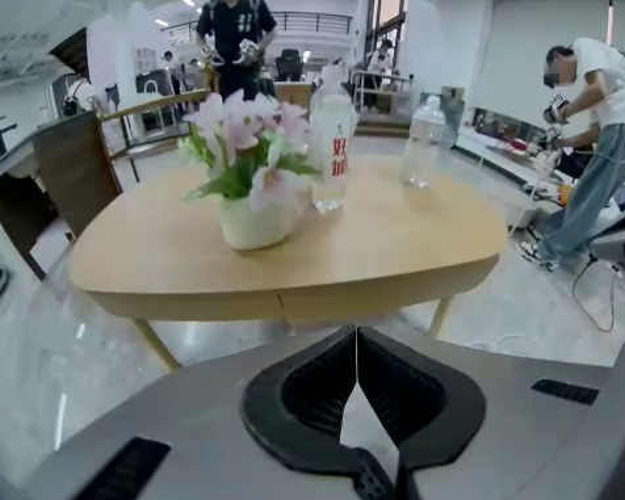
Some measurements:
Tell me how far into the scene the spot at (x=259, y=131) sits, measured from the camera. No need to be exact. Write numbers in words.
Eight inches.
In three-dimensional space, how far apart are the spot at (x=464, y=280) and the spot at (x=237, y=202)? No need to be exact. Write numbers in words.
Fourteen inches.
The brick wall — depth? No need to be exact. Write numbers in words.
Can't see any brick wall.
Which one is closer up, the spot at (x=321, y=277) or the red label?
The spot at (x=321, y=277).
